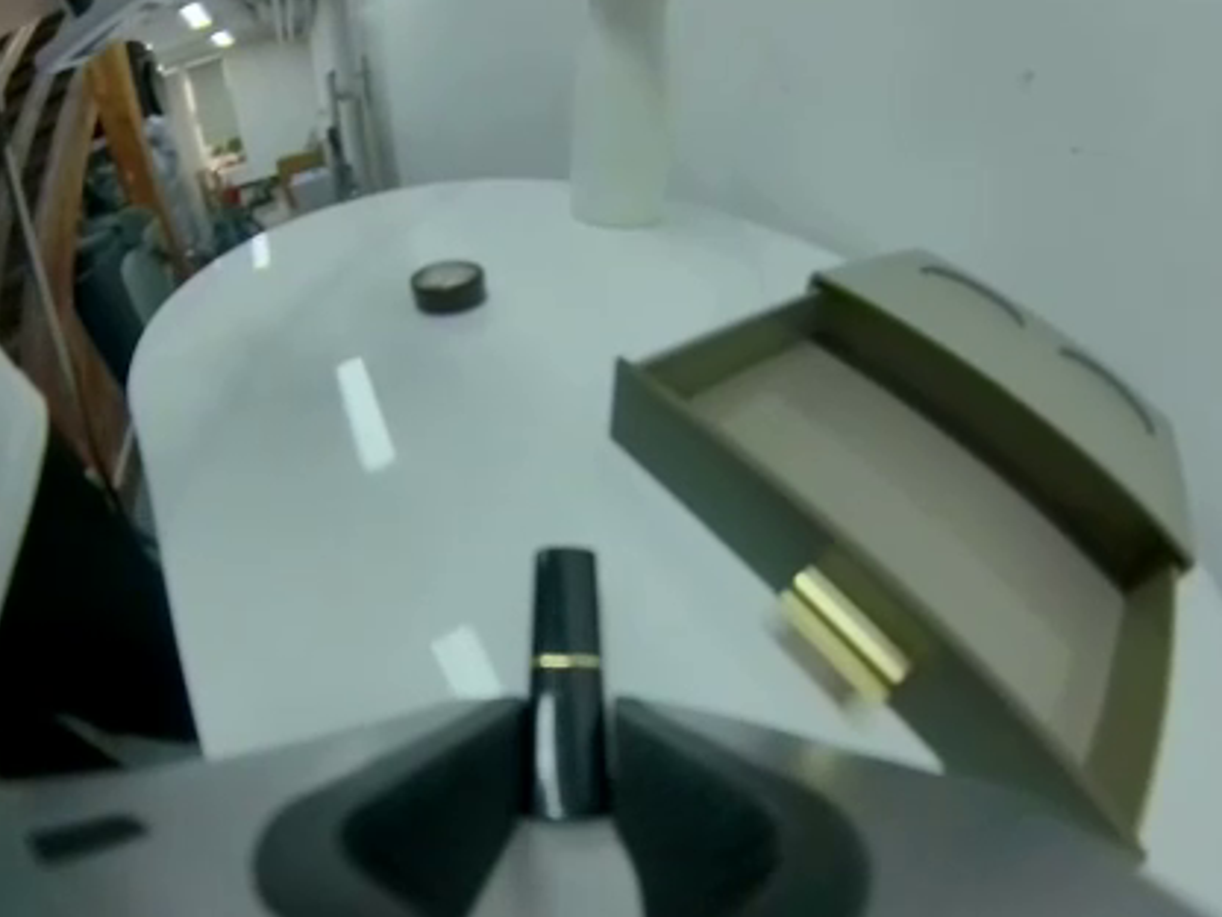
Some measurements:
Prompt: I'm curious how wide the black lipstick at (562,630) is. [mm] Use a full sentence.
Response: The black lipstick at (562,630) has a width of 19 millimetres.

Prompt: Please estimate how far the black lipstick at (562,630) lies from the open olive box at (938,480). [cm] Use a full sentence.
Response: The distance from the black lipstick at (562,630) to the open olive box at (938,480) is 18.7 centimetres.

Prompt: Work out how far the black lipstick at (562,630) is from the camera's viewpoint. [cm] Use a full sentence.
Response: In this image, the depth of the black lipstick at (562,630) is roughly 12.0 centimetres.

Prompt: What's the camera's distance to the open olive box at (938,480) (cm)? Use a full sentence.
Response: The open olive box at (938,480) sits 16.9 centimetres from the camera.

